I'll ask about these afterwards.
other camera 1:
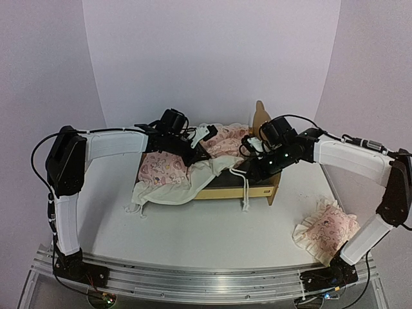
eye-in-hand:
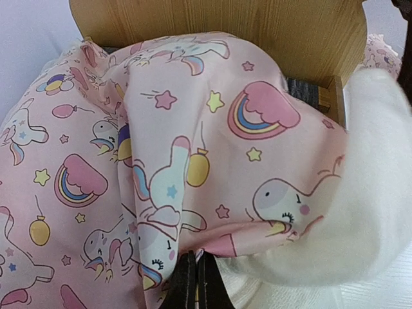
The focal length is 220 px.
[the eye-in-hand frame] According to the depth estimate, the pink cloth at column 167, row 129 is 9.5 centimetres from the camera.
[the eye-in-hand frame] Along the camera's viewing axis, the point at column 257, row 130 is 9.4 centimetres out.
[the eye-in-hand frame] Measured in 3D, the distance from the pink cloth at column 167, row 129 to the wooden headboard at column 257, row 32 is 18.5 centimetres.
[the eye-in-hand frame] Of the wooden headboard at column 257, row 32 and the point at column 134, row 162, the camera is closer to the point at column 134, row 162.
